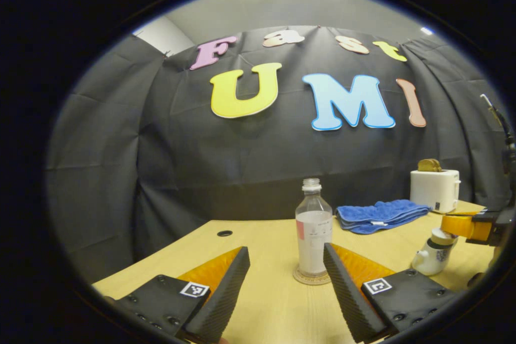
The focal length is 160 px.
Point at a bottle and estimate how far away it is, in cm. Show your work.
Position in the image: (314, 214)
Edge pixels: (296, 228), (332, 226)
Apparent span = √((332 - 296)² + (228 - 226)²) = 36 px
Actual span ≈ 5.9 cm
Distance = focal length · actual span / apparent span = 160 · 5.9 / 36 = 26.2 cm
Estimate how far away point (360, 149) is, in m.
0.537
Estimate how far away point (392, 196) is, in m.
0.550
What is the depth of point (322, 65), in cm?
51.3
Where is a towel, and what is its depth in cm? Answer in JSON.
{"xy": [385, 216], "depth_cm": 42.5}
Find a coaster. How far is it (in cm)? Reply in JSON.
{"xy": [323, 279], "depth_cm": 23.3}
